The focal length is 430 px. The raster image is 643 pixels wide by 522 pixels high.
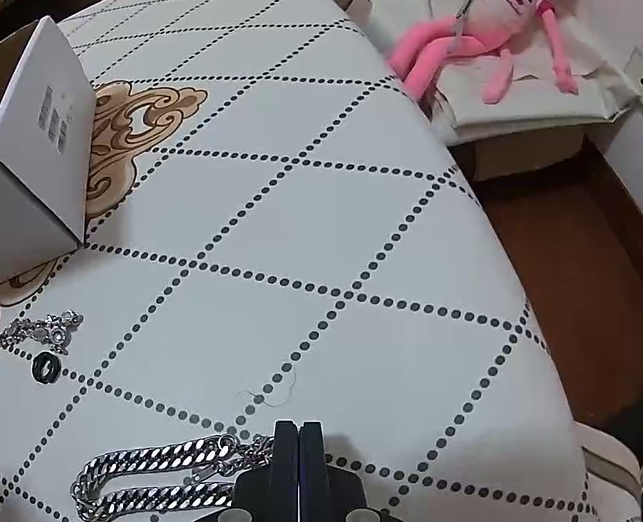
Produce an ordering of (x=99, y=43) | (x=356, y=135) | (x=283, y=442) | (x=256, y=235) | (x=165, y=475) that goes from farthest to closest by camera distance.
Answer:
(x=99, y=43), (x=356, y=135), (x=256, y=235), (x=165, y=475), (x=283, y=442)

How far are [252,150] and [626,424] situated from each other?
64.4 cm

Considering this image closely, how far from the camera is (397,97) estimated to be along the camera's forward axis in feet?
0.66

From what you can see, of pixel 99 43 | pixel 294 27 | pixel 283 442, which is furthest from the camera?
pixel 99 43

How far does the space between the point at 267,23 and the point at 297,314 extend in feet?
0.66

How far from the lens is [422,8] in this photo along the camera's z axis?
65.3 centimetres

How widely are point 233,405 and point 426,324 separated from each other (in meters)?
0.07

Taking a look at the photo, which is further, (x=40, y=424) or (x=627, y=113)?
(x=627, y=113)

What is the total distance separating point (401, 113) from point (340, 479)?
0.16m

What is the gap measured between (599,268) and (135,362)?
717 millimetres

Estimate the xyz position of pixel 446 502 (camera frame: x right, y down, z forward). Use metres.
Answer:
(0.042, 0.075, 0.116)

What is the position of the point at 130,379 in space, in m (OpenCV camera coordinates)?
(-0.072, 0.043, 0.145)

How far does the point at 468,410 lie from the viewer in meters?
0.13

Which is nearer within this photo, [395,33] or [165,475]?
[165,475]

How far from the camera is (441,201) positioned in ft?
0.55

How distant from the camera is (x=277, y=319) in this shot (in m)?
0.15

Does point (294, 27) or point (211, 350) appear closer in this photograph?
point (211, 350)

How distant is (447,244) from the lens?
0.520ft

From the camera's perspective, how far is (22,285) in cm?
17.1

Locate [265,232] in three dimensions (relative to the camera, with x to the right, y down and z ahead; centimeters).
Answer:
(-2.2, -1.1, 16.9)

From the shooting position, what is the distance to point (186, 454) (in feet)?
0.43

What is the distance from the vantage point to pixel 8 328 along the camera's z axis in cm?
15.9

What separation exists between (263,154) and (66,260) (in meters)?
0.10
